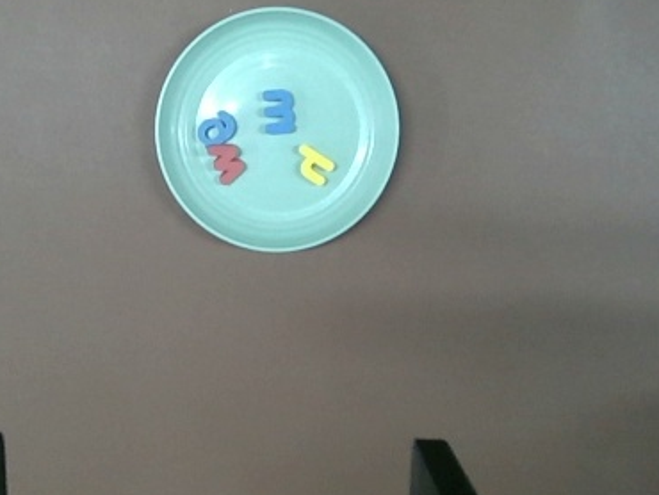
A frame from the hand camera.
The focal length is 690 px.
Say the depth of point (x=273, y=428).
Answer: 24.6 in.
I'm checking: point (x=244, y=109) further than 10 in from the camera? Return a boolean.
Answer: True
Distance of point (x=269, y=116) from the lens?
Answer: 22.7 in.
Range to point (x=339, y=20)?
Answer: 22.7 in.
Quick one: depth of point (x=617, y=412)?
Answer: 25.5 in.
